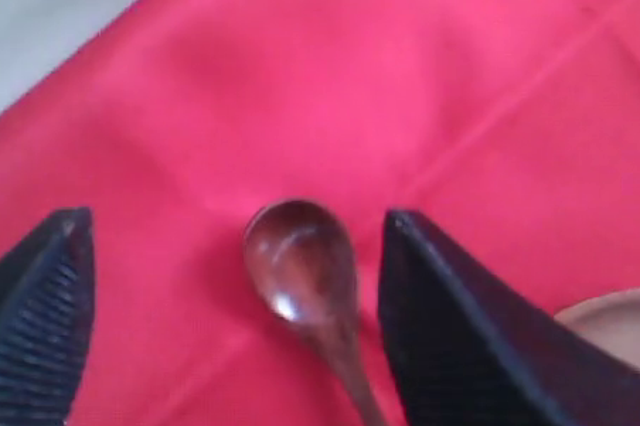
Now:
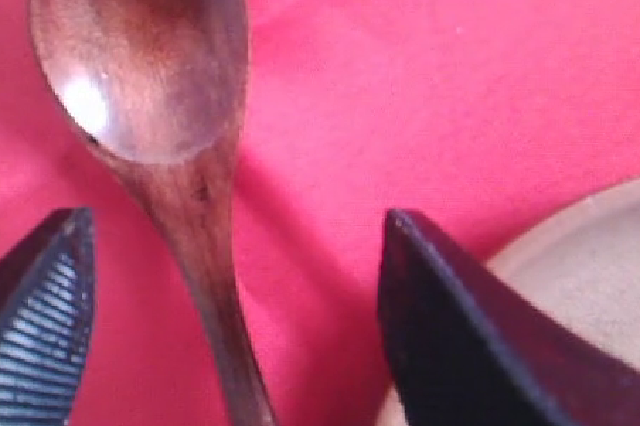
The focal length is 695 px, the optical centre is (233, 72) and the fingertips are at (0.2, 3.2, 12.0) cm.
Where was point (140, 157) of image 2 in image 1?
[308, 322]
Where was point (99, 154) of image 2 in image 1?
[286, 325]
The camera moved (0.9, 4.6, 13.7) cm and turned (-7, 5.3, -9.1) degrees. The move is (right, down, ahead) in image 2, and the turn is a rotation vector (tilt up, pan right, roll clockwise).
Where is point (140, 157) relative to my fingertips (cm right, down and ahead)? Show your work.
Same point in image 1: (308, 322)
Lens distortion: small
With the camera's turn undone = (308, 322) rotated by (7, -5.3, 9.1) degrees = (210, 233)
Shift in y = 233 − 157 = 76 px
Pixels from centre = 233 − 72 = 161 px
Depth = (focal length × move down − pixels from centre × move ahead) / shift = (695 × 4.6 − 161 × 13.7) / 76 = (3197 − 2205.7) / 76 = 991.3 / 76 = 13.0 cm
Right of the camera = (x − centre x) × depth / focal length = (140 − 233) × 13.0 / 695 = -1.7 cm
Down from the camera = (y − centre y) × depth / focal length = (157 − 72) × 13.0 / 695 = 1.6 cm
From the fingertips = (right, down, depth) − fingertips = (-1.7, 1.6, 13.0) − (0.2, 3.2, 12.0) = (-1.9, -1.6, 1.0) cm
Is that point where the fingertips would close? no
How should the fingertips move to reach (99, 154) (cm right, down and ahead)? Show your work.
Same point in image 1: (286, 325)
Lens distortion: small
With the camera's turn undone = (286, 325) rotated by (7, -5.3, 9.1) degrees = (188, 233)
Shift in x = 188 − 99 = 89 px
Pixels from centre = 188 − 233 = -45 px
Depth = (focal length × move right − pixels from centre × move ahead) / shift = (695 × 0.9 − (-45) × 13.7) / 89 = (625.5 − (-616.5)) / 89 = 1242 / 89 = 14.0 cm
Right of the camera = (x − centre x) × depth / focal length = (99 − 233) × 14.0 / 695 = -2.7 cm
Down from the camera = (y − centre y) × depth / focal length = (154 − 72) × 14.0 / 695 = 1.7 cm
From the fingertips = (right, down, depth) − fingertips = (-2.7, 1.7, 14.0) − (0.2, 3.2, 12.0) = (-2.9, -1.5, 2.0) cm
Is that point where the fingertips would close? no
